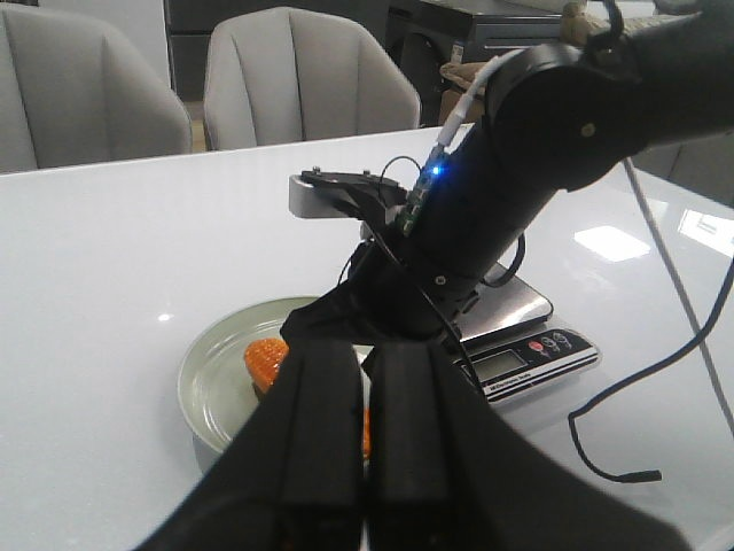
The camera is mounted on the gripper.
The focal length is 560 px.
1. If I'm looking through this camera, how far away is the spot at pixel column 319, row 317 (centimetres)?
Looks like 33.6 cm.
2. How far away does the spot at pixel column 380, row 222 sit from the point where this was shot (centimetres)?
33.1 cm or so.
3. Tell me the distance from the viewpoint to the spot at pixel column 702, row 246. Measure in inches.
It's 29.1 in away.
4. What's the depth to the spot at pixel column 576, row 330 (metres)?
I'd say 0.561 m.
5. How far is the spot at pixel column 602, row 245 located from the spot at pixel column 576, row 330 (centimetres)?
It's about 20.5 cm.
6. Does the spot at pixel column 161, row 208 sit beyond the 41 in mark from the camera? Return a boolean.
false
